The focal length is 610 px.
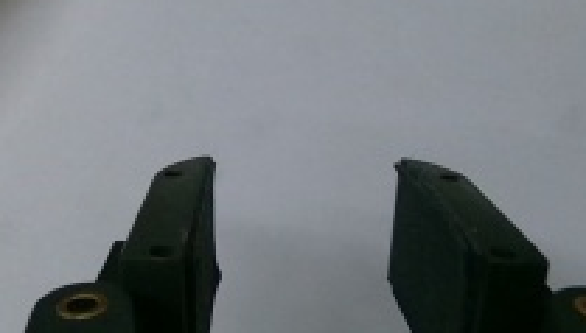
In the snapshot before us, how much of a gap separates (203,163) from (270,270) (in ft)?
0.164

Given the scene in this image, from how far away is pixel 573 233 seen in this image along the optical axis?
14.2 cm

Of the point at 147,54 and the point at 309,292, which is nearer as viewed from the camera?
the point at 309,292

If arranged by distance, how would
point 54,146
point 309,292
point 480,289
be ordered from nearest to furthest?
1. point 480,289
2. point 309,292
3. point 54,146

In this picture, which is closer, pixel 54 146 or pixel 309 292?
pixel 309 292

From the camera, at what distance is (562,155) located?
6.11 inches

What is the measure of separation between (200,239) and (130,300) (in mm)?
18

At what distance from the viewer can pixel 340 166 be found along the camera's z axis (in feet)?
0.534

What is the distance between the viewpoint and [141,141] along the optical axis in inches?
7.03

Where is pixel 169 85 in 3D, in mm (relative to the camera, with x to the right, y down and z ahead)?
(-39, -26, 192)

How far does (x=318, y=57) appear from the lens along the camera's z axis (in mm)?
190

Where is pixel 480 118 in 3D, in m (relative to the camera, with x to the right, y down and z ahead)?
(0.049, -0.013, 0.166)

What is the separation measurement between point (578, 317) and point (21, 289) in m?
0.130

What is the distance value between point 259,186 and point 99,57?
84 millimetres

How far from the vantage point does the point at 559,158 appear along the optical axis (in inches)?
6.10

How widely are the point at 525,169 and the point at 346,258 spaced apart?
0.050 metres

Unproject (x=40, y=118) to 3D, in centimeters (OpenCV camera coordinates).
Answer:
(-8.2, -1.5, 19.2)

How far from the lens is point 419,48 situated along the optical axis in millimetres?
186

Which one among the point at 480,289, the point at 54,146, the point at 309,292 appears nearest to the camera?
the point at 480,289

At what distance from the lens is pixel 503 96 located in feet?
0.558

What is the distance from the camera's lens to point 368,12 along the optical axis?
0.199 m

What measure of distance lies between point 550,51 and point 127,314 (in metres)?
0.151
